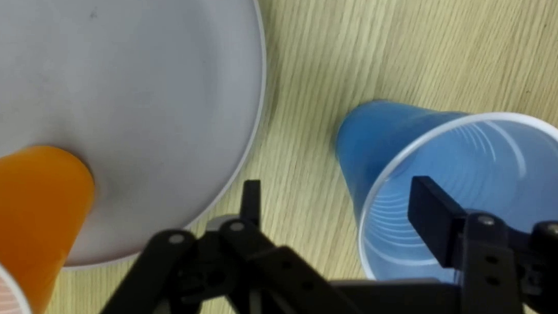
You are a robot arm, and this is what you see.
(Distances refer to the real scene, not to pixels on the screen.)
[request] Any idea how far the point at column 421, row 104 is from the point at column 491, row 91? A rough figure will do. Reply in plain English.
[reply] It's about 5 centimeters.
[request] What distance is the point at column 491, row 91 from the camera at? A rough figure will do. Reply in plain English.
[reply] I'd estimate 26 centimeters.
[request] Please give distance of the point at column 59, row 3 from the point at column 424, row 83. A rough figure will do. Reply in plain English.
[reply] That's roughly 23 centimeters.
